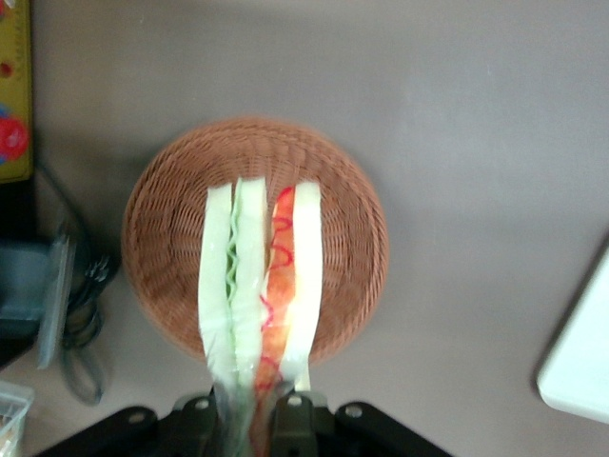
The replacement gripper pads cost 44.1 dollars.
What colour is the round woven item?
The round woven item is brown.
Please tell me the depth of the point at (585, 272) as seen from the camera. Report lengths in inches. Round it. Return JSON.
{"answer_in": 18}
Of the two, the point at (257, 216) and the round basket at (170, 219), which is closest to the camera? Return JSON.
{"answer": "point at (257, 216)"}
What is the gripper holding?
a toy-like sandwich
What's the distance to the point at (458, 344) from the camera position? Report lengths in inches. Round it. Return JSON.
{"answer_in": 19}
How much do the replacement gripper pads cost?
44.1 dollars
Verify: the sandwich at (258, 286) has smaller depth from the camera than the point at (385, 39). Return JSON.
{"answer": true}
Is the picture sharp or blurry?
The picture is rather soft and blurry.
